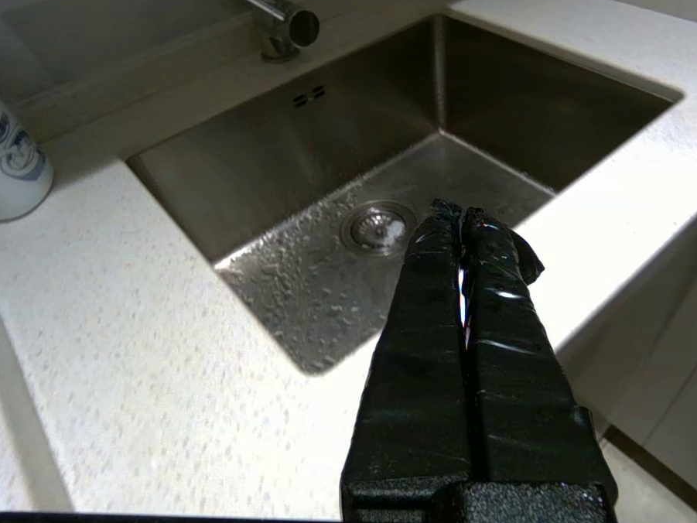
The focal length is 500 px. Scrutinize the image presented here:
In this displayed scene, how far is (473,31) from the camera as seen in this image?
709 mm

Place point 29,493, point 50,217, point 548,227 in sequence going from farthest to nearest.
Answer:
point 50,217
point 548,227
point 29,493

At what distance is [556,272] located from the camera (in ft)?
1.222

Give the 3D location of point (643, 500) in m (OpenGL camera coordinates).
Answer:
(0.596, -0.487, -0.954)

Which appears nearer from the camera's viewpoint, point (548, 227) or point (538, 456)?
point (538, 456)

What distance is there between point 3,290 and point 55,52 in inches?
11.70

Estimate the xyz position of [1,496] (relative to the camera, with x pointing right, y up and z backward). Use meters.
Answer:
(-0.198, -0.136, -0.314)

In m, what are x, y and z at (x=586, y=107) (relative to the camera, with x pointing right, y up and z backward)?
(0.305, 0.197, -0.617)

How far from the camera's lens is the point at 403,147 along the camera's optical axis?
2.794ft

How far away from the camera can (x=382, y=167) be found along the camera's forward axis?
83.6cm

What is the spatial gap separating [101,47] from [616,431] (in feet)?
3.696

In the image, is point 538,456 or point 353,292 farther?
point 353,292

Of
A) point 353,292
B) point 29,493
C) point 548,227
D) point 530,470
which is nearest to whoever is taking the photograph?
point 530,470

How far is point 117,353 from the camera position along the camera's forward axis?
0.402m

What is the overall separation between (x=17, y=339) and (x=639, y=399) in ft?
3.034

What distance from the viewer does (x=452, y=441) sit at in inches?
2.89

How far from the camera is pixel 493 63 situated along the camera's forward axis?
0.708 meters

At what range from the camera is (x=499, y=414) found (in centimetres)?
7.7

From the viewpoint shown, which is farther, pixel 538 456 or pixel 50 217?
pixel 50 217

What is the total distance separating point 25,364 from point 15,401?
51 millimetres

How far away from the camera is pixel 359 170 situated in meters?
0.823

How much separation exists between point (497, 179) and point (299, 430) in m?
0.576

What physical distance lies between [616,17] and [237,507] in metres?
0.690
